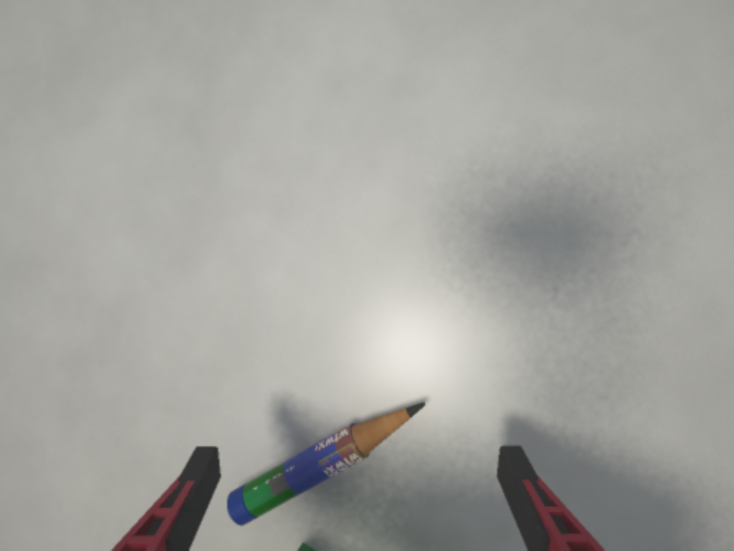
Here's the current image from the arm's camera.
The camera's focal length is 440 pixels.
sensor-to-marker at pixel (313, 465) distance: 7.2 inches
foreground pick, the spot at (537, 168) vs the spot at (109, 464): the spot at (537, 168)
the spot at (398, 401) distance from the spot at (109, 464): 6.0 inches
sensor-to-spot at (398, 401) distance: 7.6 inches
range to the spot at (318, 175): 8.2 inches
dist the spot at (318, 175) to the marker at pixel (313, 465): 5.1 inches
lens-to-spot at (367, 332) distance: 7.8 inches
